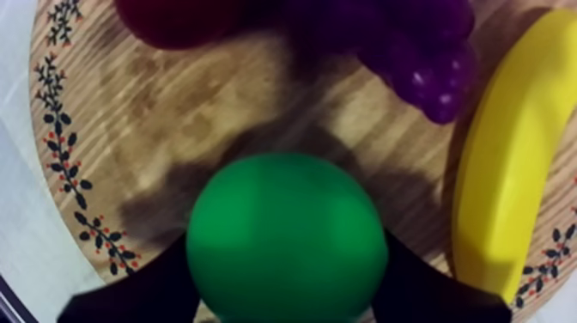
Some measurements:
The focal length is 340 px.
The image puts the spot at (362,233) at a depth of 4 inches.
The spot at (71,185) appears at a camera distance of 5 inches.
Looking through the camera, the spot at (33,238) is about 6 inches away.
